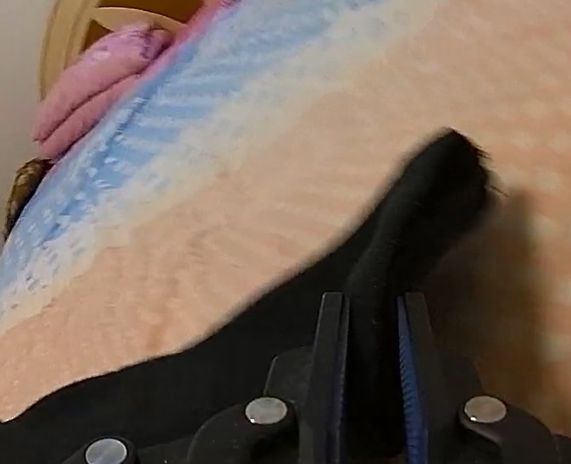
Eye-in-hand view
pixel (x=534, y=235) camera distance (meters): 0.168
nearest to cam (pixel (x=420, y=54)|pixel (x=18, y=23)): pixel (x=420, y=54)
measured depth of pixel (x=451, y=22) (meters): 0.395
